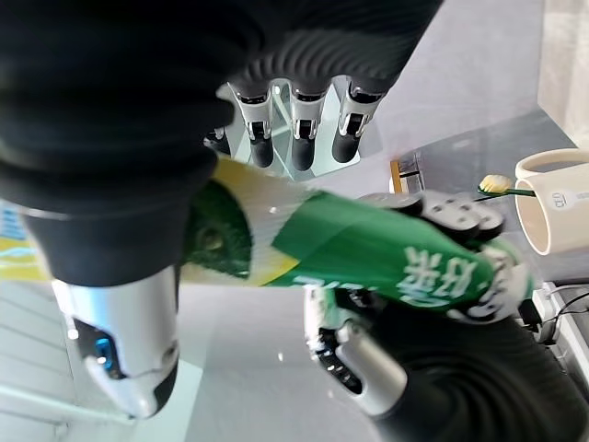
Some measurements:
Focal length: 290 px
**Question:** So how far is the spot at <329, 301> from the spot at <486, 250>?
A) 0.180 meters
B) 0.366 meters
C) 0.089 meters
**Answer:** C

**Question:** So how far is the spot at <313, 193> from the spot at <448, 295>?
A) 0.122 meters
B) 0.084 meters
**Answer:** B

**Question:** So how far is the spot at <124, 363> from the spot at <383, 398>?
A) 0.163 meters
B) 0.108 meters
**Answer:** B

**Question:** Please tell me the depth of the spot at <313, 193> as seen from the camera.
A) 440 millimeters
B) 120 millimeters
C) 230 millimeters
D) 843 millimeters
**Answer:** B

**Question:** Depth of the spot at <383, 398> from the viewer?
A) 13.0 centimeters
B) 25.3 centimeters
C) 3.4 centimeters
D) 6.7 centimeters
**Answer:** A

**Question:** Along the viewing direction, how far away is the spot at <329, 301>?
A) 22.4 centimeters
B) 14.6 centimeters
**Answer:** B

